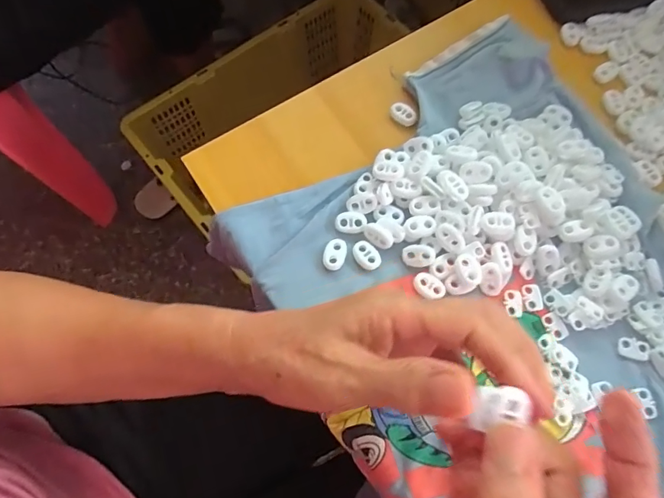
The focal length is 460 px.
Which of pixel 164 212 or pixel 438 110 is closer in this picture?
pixel 438 110

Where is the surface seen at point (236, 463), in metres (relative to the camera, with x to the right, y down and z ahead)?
(-0.081, 0.183, 0.398)

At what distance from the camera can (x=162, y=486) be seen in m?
0.387

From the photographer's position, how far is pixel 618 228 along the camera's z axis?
30.9 cm

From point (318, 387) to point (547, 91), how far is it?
30.7cm

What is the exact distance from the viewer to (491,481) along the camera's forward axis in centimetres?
17.1

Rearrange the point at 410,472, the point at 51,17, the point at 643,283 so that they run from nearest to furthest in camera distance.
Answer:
1. the point at 410,472
2. the point at 643,283
3. the point at 51,17

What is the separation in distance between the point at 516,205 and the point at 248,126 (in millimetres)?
214

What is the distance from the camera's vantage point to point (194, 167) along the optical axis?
1.185 ft

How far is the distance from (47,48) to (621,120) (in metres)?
0.708

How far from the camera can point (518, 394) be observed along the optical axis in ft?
0.596

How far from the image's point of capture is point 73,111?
38.52 inches

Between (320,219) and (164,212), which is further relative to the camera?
(164,212)

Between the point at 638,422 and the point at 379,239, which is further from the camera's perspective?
the point at 379,239

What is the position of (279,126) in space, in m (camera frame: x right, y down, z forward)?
(-0.042, -0.099, 0.375)

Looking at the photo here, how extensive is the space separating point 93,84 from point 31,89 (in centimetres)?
11.6

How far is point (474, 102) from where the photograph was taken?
365 mm

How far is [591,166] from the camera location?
0.327 m

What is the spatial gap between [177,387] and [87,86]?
969 millimetres

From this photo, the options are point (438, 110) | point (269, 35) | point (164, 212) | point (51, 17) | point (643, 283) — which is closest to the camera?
point (643, 283)

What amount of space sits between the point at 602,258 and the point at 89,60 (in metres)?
1.030

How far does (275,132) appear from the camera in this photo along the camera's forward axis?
14.74 inches

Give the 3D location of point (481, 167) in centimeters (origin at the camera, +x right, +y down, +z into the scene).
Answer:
(10.6, -5.8, 32.7)
